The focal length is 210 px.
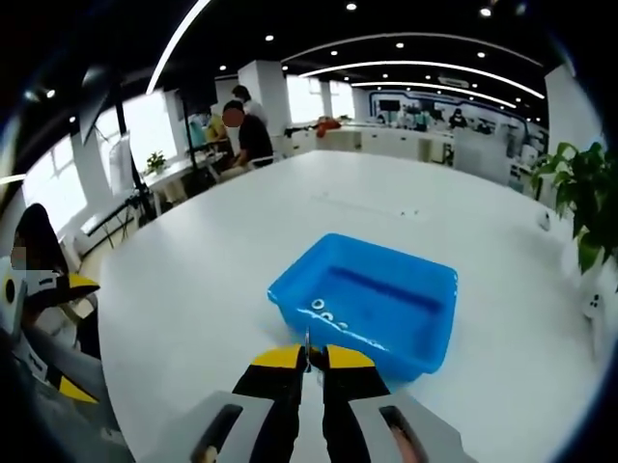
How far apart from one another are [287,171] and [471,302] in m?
0.72

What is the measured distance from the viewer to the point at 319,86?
4.58m

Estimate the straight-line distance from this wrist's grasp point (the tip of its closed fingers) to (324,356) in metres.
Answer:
0.04

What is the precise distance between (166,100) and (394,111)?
5.31 m

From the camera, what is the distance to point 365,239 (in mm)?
329

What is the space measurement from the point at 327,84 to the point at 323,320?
21.332 ft

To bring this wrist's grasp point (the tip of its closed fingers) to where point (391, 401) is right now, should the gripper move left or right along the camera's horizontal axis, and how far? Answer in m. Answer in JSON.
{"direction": "right", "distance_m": 0.023}

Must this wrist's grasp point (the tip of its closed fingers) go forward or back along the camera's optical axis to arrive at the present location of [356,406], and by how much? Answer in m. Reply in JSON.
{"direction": "back", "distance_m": 0.076}

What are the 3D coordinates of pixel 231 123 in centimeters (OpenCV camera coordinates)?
(-77.1, -117.6, 159.6)

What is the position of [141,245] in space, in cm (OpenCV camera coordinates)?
(-45.9, -0.2, 41.0)

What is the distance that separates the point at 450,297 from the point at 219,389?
0.804 feet

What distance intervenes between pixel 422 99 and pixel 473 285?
590.3 cm

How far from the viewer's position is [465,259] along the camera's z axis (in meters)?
0.26

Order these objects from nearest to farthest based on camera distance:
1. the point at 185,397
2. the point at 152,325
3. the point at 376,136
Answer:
the point at 185,397 → the point at 152,325 → the point at 376,136

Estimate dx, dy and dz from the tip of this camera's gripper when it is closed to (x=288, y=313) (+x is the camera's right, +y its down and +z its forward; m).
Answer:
(-0.027, 0.004, 0.063)

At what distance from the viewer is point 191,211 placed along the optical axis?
1.759 ft

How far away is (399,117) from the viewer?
13.672 feet

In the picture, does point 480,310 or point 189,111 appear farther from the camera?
point 189,111

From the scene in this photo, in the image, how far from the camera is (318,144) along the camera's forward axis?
2.83 m

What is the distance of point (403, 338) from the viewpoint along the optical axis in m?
0.18

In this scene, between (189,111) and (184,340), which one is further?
(189,111)

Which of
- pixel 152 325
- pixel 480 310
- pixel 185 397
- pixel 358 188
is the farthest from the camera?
pixel 358 188

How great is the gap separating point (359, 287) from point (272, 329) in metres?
0.11

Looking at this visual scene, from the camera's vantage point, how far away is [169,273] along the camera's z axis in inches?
11.98

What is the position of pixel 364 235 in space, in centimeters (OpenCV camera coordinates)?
(9.0, -1.7, 33.7)

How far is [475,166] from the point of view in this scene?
97.4 centimetres

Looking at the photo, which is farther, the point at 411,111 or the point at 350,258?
the point at 411,111
